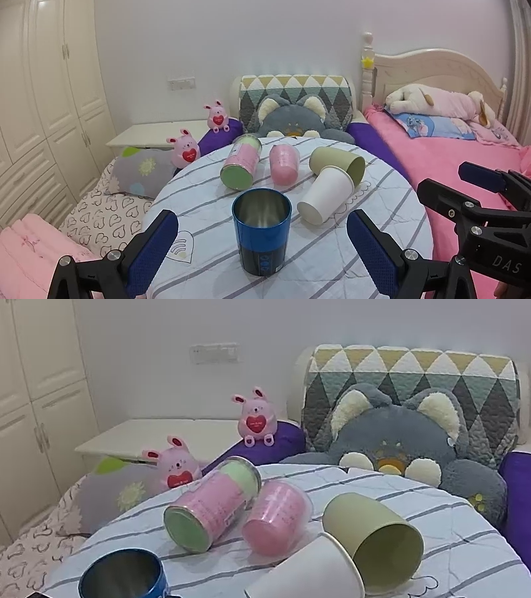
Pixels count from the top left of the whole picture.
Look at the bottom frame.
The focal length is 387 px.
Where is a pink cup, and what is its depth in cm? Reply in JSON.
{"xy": [275, 517], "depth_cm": 40.4}
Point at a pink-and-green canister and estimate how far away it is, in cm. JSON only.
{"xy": [213, 511], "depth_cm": 42.5}
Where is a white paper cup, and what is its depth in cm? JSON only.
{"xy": [305, 596], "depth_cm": 30.1}
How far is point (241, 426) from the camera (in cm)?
107.9
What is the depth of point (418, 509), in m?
0.480
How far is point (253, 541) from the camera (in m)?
0.415
